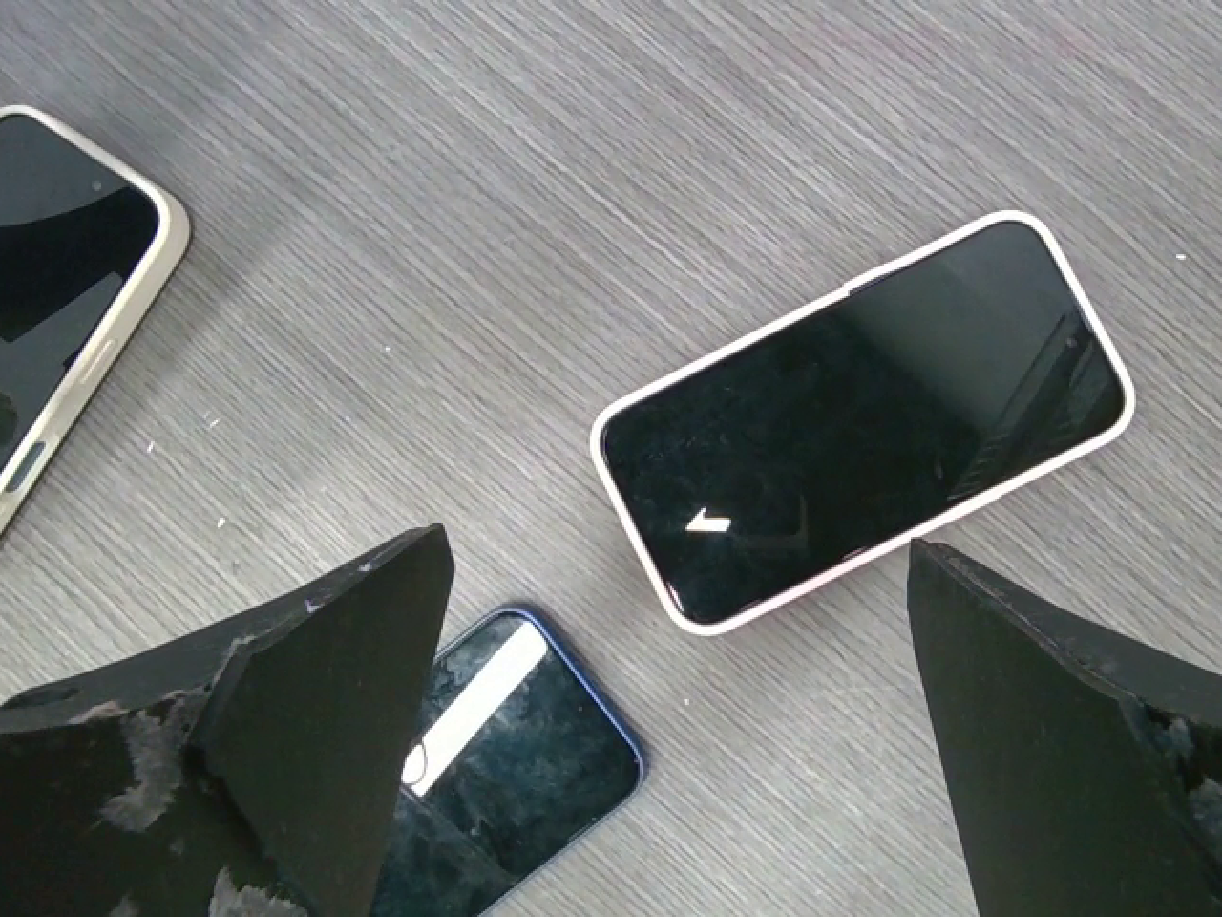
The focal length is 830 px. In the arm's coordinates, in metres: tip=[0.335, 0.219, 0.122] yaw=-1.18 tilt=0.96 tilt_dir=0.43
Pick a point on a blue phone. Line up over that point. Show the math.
Blue phone: pixel (526, 765)
Going straight down, the gripper lands at: (700, 543)
Error right in the image ~ -0.053 m
Error up in the image ~ -0.068 m
Image right, in the arm's axes = (cos(yaw), sin(yaw)) = (cos(-1.18), sin(-1.18)) = (0.381, -0.925)
Image up, in the arm's axes = (-sin(yaw), cos(yaw)) = (0.925, 0.381)
Move = error right * image right + error up * image up = -0.053 * (0.381, -0.925) + (-0.068) * (0.925, 0.381) = (-0.083, 0.023) m
Target = tip + move = (0.335, 0.219) + (-0.083, 0.023) = (0.252, 0.242) m
Length of the move = sqrt((-0.083)**2 + 0.023**2) = 0.086 m
Lined up already (within 0.02 m)? 0.086 >= 0.02, so no
